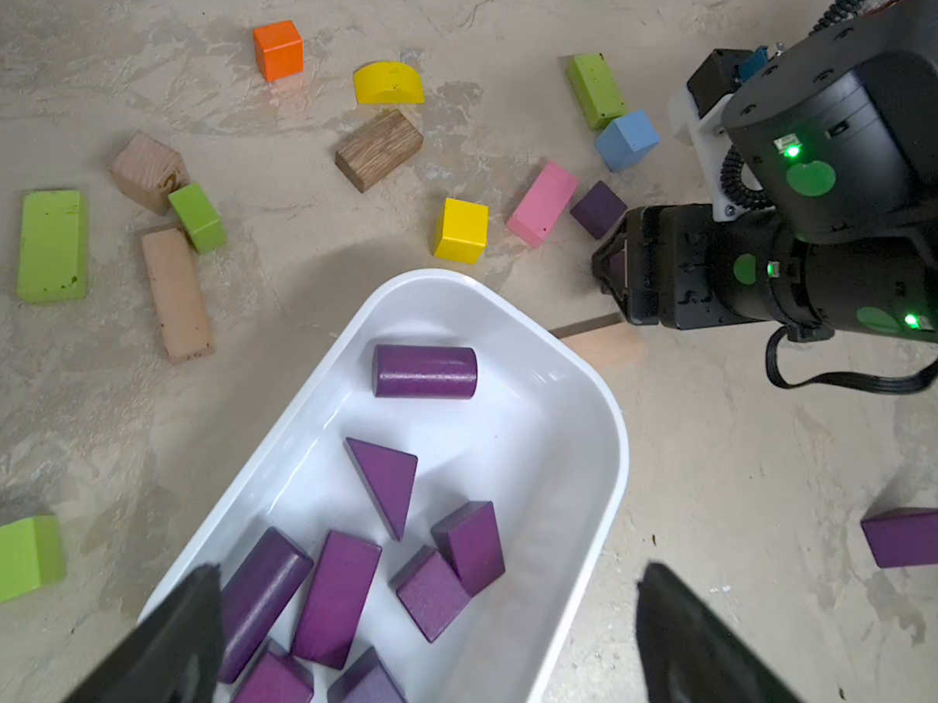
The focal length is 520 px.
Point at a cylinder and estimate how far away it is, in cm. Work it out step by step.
Location: (419, 371)
Endpoints: (373, 370), (476, 372)
Size in pixels = √((476 - 373)² + (372 - 370)²) = 103 px
True size ≈ 6.0 cm
Distance from the camera = focal length · true size / size in pixels = 520 · 6.0 / 103 = 30.3 cm
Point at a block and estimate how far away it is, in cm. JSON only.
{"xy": [12, 562], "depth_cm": 23.0}
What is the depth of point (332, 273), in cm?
33.6
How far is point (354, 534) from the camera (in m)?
0.287
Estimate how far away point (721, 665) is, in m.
0.069
